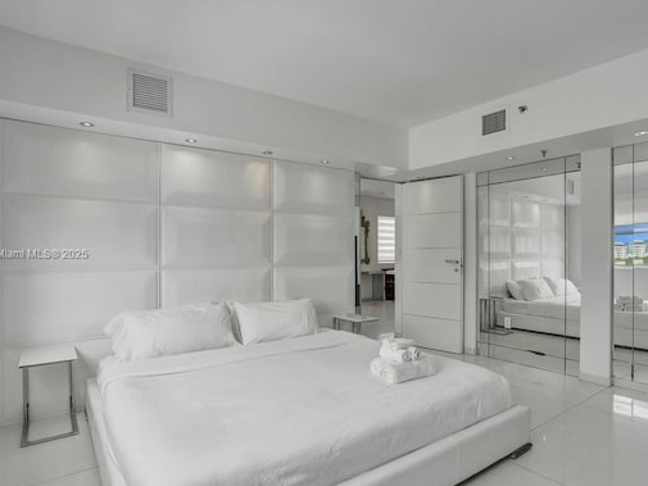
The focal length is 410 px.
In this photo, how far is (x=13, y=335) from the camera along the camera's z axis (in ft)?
10.0

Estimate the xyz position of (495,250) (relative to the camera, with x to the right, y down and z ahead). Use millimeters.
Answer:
(2056, 94, 4894)

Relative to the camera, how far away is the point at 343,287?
4761mm

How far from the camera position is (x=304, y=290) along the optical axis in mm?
4444

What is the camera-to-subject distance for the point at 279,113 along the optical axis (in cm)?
396

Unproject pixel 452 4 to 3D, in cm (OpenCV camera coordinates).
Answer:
(79, -146, 255)

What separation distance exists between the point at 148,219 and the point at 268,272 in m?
1.25

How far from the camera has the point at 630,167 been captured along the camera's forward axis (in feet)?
12.3

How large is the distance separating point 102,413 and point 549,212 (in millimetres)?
4437

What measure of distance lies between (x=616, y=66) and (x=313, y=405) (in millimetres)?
3400

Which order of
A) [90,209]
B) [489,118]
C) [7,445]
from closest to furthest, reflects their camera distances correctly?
[7,445]
[90,209]
[489,118]

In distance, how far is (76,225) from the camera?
129 inches

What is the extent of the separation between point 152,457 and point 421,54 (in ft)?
10.2

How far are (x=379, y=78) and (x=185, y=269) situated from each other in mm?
2404

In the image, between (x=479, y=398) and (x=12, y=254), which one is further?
(x=12, y=254)

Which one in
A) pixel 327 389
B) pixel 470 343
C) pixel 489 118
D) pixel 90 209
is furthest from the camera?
pixel 470 343

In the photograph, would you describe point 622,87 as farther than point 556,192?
No

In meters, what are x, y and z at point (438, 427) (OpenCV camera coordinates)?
(0.60, 0.96, 2.12)

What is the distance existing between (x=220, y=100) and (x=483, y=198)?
10.6ft

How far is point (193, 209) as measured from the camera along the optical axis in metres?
3.79

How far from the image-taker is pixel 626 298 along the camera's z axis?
378 cm

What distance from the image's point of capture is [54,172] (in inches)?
126

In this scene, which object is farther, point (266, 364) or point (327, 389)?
point (266, 364)
